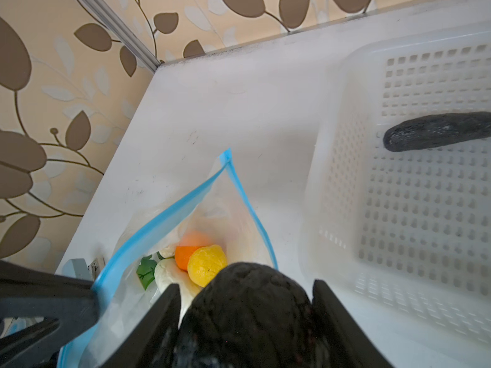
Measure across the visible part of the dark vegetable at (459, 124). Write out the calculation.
True span ≈ 3.0 cm
Edge pixels: (458, 113), (462, 141)
Span in pixels = √((462 - 458)² + (141 - 113)²) = 28 px
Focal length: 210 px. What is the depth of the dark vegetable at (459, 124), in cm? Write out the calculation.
Depth = focal length × true span / span in pixels = 210 × 3.0 / 28 = 22.5 cm
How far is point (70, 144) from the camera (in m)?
0.611
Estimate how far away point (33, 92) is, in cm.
53.6
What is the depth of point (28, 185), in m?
0.545
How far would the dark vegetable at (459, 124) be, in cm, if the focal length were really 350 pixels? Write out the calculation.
Depth = focal length × true span / span in pixels = 350 × 3.0 / 28 = 37.5 cm
